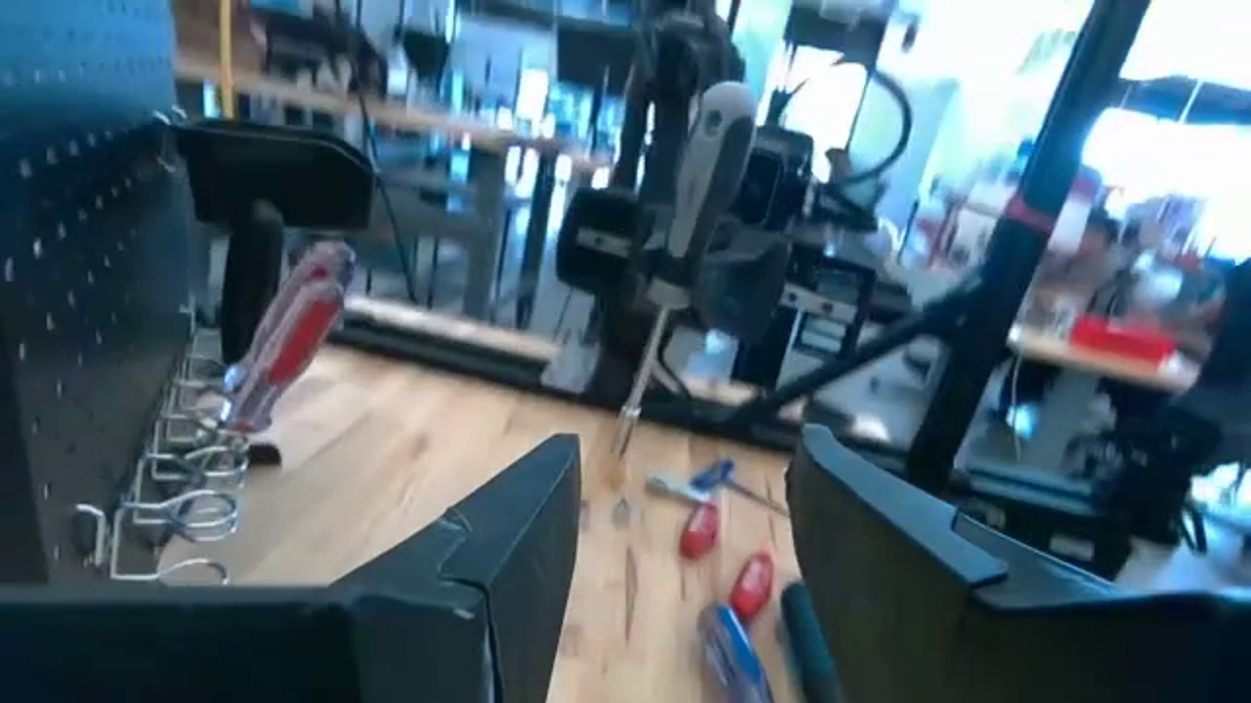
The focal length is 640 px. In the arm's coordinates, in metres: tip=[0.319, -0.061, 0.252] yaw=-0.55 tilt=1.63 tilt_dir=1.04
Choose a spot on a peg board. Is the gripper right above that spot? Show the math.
Peg board: at (92, 196)
Where the gripper would land: below the picture
Gap right in the picture ≈ -0.230 m
Gap up in the picture ≈ 0.159 m
Picture right, in the arm's axes = (cos(yaw), sin(yaw)) = (cos(-0.55), sin(-0.55)) = (0.853, -0.523)
Picture up, in the arm's axes = (-sin(yaw), cos(yaw)) = (0.523, 0.853)
Move = gap right × picture right + gap up × picture up = -0.230 × (0.853, -0.523) + 0.159 × (0.523, 0.853) = (-0.113, 0.256) m
Goal = tip + move = (0.319, -0.061) + (-0.113, 0.256) = (0.206, 0.195) m
Length of the move = √((-0.113)² + 0.256²) = 0.280 m
Lined up (within 0.02 m)? 0.280 ≥ 0.02, so no
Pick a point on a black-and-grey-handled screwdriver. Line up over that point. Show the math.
Black-and-grey-handled screwdriver: at (718, 139)
Where the gripper would land: below the picture
Gap right in the picture ≈ 0.012 m
Gap up in the picture ≈ 0.182 m
Picture right, in the arm's axes = (cos(yaw), sin(yaw)) = (cos(-0.55), sin(-0.55)) = (0.853, -0.523)
Picture up, in the arm's axes = (-sin(yaw), cos(yaw)) = (0.523, 0.853)
Move = gap right × picture right + gap up × picture up = 0.012 × (0.853, -0.523) + 0.182 × (0.523, 0.853) = (0.105, 0.149) m
Goal = tip + move = (0.319, -0.061) + (0.105, 0.149) = (0.424, 0.088) m
Length of the move = √(0.105² + 0.149²) = 0.182 m
Lined up before moving (within 0.02 m)? 0.182 ≥ 0.02, so no
